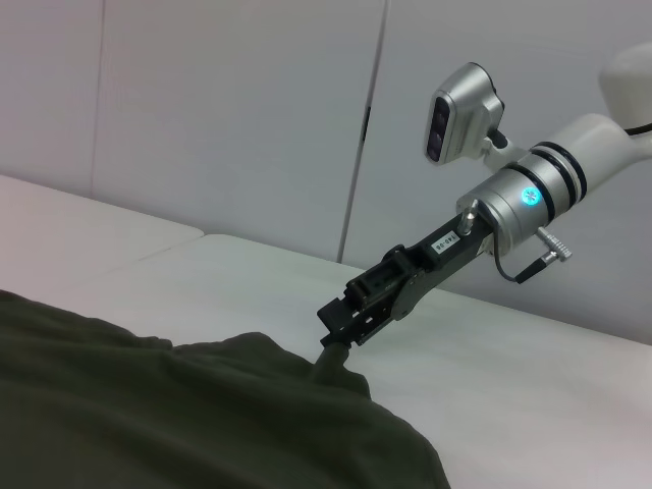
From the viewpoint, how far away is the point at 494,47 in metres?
0.716

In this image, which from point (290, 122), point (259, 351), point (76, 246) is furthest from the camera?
point (290, 122)

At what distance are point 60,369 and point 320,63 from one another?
20.11 inches

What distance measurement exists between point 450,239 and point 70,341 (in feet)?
0.964

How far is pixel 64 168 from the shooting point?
92.8cm

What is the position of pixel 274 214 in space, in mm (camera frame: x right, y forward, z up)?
(-61, 843, 47)

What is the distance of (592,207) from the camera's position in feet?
2.375

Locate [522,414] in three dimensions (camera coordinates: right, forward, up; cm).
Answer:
(16.0, 49.6, -13.1)

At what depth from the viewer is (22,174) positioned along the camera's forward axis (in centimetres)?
94.9

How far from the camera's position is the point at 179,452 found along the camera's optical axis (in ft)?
1.184

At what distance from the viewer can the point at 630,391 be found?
574mm

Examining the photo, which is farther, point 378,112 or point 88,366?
point 378,112

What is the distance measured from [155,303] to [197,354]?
0.425 feet

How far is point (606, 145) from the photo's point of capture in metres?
0.499

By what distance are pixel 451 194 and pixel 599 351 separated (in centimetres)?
24.5

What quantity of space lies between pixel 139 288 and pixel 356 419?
304mm

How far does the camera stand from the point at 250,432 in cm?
39.4

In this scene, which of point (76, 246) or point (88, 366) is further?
point (76, 246)

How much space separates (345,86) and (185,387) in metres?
0.481

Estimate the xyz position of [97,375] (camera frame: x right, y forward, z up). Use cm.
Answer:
(-14.8, 41.8, -8.5)

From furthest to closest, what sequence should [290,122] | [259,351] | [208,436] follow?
1. [290,122]
2. [259,351]
3. [208,436]

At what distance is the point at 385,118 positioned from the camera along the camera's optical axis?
77.1 centimetres

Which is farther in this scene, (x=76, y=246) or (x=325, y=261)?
(x=325, y=261)
